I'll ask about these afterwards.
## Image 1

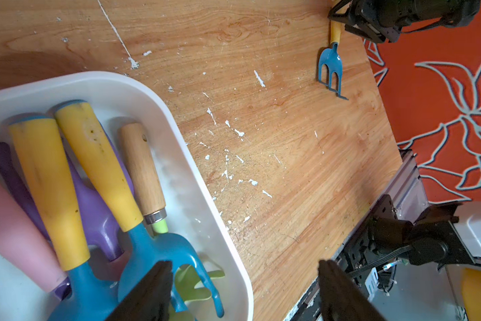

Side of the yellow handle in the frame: left.
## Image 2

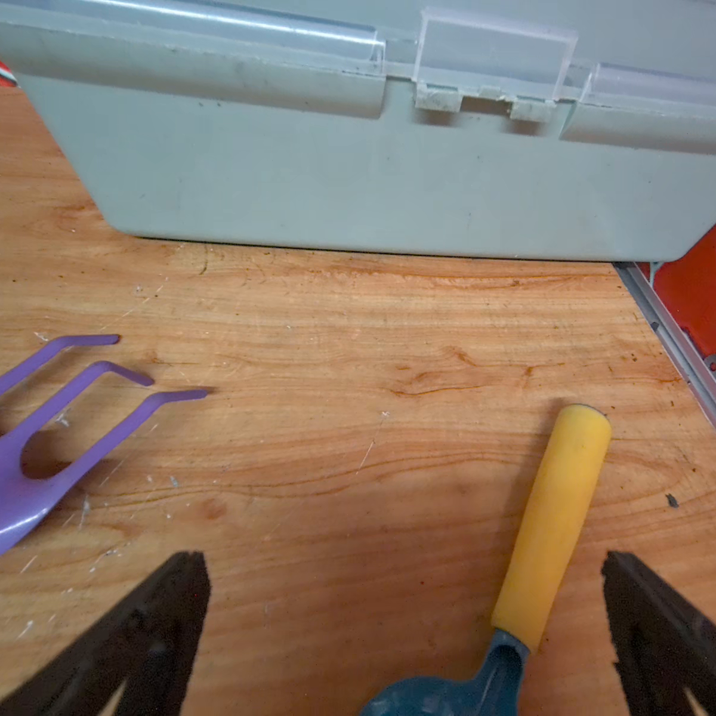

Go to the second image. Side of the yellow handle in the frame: right.
